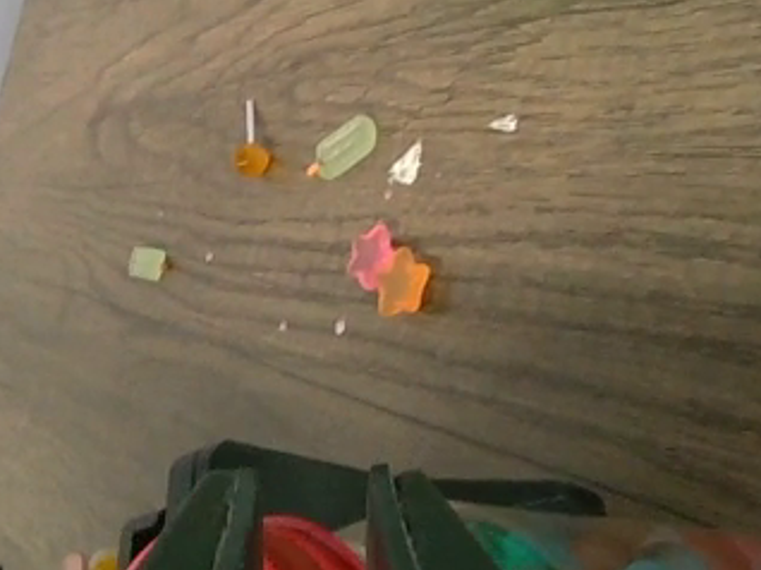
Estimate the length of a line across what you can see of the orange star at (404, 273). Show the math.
True size ≈ 2.1 cm
Endpoints: (404, 247), (404, 312)
Size in pixels = 312 − 247 = 65 px
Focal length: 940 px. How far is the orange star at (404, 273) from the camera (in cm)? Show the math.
Depth = focal length × true size ÷ size in pixels = 940 × 2.1 ÷ 65 = 30.4 cm
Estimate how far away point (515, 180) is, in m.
0.272
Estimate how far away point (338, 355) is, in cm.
31.6
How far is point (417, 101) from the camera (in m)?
0.317
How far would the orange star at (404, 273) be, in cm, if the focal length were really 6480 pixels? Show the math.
Depth = focal length × true size ÷ size in pixels = 6480 × 2.1 ÷ 65 = 209.4 cm
